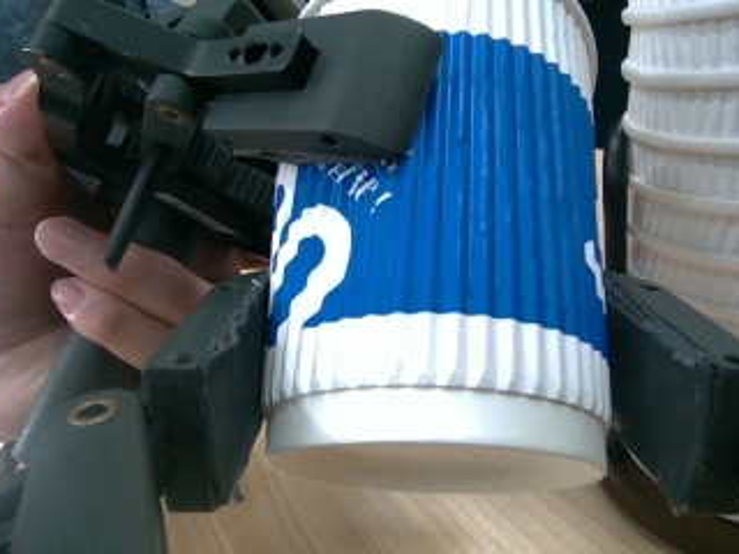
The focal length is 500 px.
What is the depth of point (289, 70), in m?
0.081
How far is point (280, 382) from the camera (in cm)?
7.3
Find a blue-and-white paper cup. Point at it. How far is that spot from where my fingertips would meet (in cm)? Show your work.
Where the fingertips would meet: pixel (428, 314), depth ≈ 11.2 cm
Blue-and-white paper cup: pixel (435, 372), depth ≈ 6.3 cm
Forward = object depth - fingertip depth = 6.3 - 11.2 = -4.9 cm
Right of the fingertips ≈ -0.3 cm
Down from the fingertips ≈ 0.4 cm
Total distance = √(forward² + right² + down²) = √((-4.9)² + (-0.3)² + 0.4²) = 4.9 cm
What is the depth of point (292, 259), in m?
0.077
